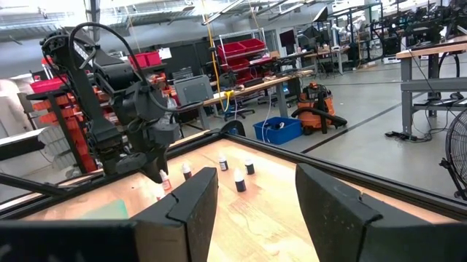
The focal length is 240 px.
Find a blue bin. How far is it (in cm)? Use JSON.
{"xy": [278, 137], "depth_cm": 281.2}
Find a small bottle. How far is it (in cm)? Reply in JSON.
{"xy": [166, 181], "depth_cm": 54.8}
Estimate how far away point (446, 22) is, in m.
2.121
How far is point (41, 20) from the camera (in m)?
4.224
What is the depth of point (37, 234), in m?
0.034
